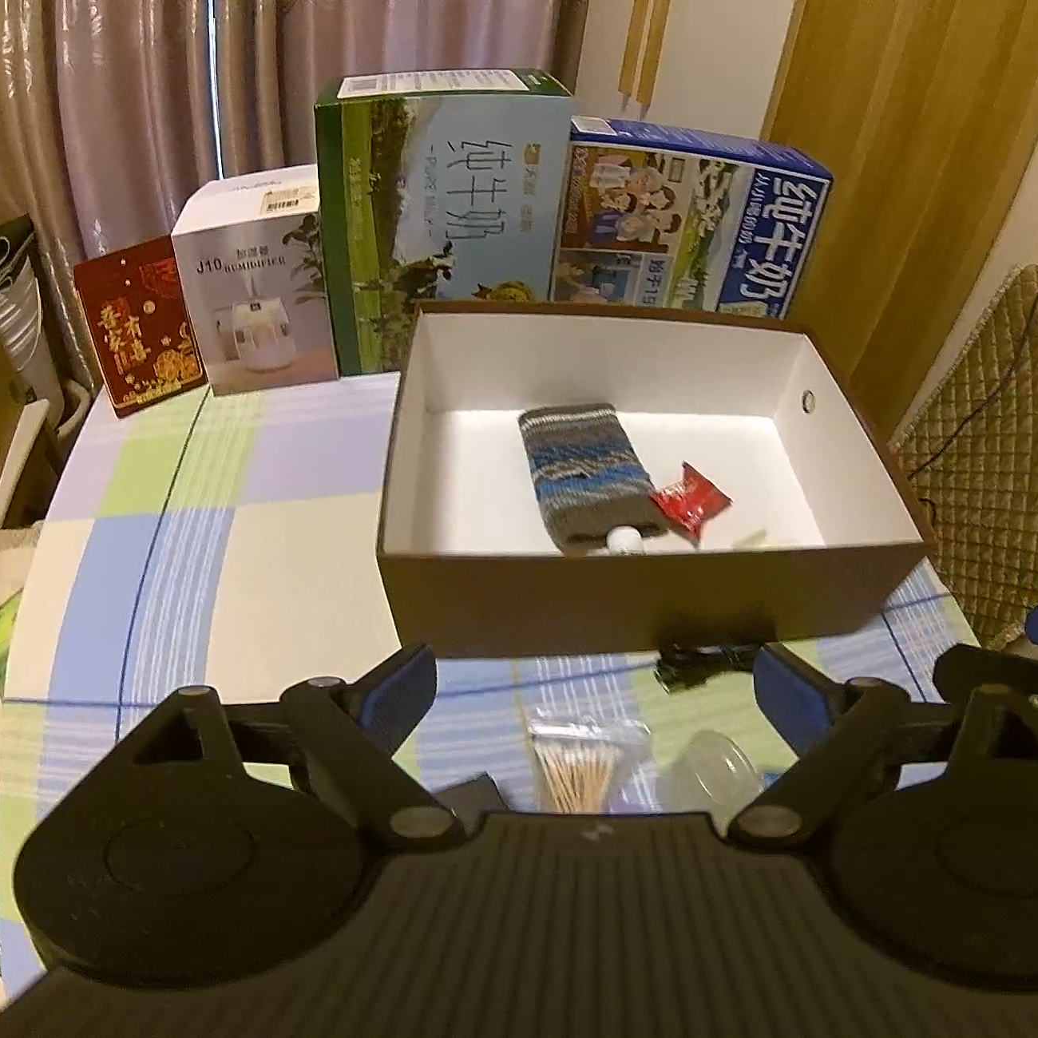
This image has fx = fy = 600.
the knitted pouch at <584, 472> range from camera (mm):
472
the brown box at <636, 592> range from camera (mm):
332
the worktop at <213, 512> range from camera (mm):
415
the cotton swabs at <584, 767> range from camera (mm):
326
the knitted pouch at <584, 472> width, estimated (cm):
9.1
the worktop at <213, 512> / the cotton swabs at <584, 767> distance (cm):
35.1
